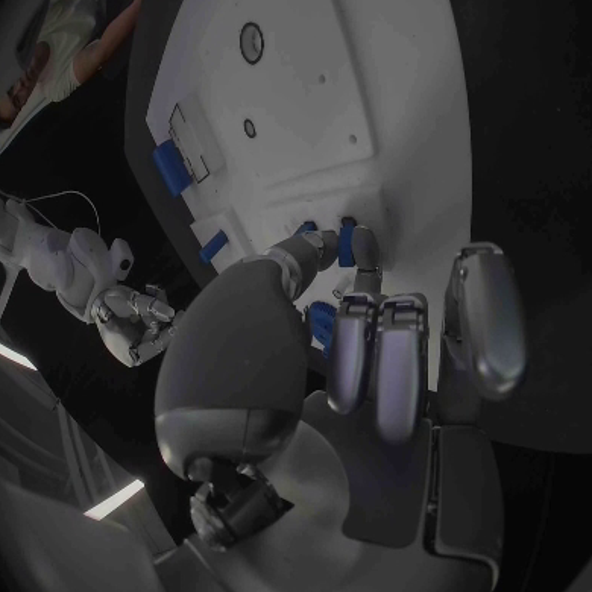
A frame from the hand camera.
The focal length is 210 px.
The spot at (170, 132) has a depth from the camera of 209 mm.
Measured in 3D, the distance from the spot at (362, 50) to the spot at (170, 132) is 248 mm.
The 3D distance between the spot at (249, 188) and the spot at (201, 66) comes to 112 mm.
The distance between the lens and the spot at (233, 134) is 156 mm.
